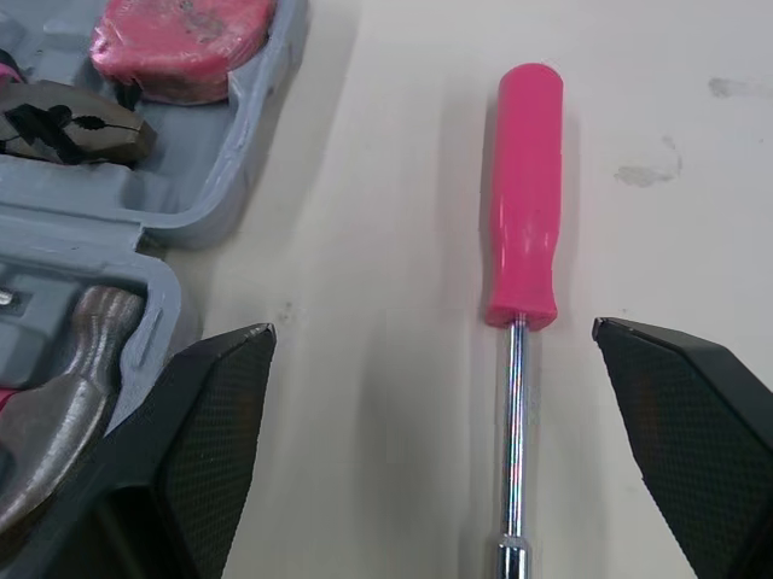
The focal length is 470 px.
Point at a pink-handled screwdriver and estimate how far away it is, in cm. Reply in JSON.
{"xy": [527, 145], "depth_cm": 14.7}
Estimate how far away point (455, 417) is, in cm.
13.4
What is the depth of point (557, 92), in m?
0.155
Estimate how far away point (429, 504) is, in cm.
12.5
